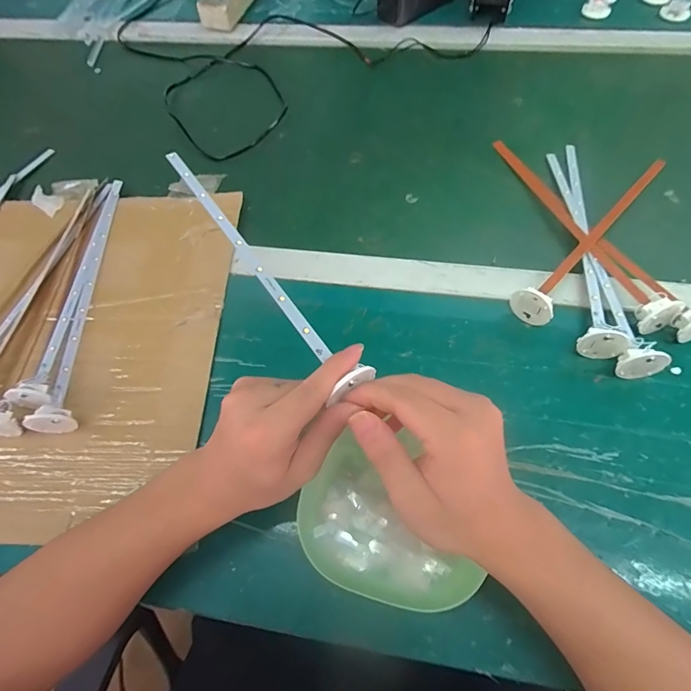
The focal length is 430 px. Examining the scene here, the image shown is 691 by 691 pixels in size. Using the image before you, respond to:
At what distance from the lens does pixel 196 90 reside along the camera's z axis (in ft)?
2.037

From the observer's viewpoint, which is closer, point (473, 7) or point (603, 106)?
point (603, 106)

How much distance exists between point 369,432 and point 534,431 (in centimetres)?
19.6

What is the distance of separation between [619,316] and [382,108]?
1.314ft

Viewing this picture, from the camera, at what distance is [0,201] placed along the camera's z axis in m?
0.542

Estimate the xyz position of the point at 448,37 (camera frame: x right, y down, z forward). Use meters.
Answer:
(0.153, -0.457, 0.634)

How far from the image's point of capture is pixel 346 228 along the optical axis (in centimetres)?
47.9

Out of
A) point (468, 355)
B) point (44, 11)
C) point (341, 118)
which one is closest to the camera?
point (468, 355)

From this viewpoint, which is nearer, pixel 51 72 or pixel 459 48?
pixel 459 48

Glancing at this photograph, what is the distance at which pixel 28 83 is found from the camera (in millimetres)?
730

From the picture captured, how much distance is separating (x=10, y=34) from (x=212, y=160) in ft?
1.720

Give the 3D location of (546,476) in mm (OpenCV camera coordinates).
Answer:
(161, 105, 343)

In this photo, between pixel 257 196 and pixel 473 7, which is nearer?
pixel 257 196

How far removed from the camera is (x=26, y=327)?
0.439 metres

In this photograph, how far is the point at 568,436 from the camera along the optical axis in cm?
35.6

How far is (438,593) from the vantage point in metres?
0.304

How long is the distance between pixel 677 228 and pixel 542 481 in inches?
12.74

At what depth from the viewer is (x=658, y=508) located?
12.85 inches

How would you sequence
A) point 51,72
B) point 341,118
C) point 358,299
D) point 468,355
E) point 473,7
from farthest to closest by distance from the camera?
1. point 51,72
2. point 473,7
3. point 341,118
4. point 358,299
5. point 468,355

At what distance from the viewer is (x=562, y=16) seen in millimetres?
645

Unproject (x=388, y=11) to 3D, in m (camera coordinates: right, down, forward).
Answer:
(0.066, -0.508, 0.651)

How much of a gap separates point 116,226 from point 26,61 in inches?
19.59

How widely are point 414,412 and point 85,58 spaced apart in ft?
2.669
